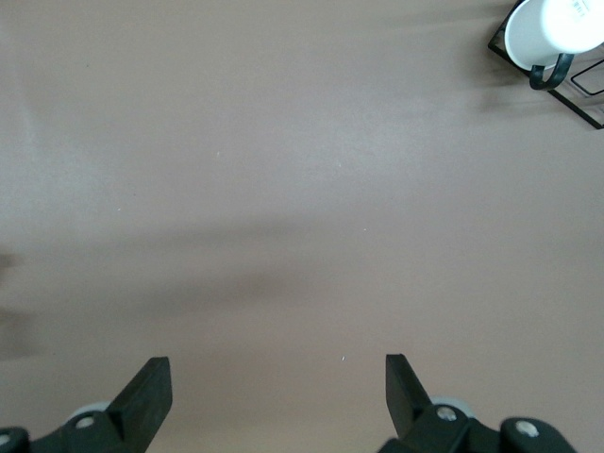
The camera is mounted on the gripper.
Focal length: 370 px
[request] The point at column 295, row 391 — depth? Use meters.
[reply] approximately 0.638 m
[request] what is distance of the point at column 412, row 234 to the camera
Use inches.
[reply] approximately 23.5 in
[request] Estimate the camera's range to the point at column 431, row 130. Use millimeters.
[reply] approximately 572 mm
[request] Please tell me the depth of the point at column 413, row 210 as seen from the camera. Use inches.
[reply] approximately 23.3 in
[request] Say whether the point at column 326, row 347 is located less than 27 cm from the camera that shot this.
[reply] nope
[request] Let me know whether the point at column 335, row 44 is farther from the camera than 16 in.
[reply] yep
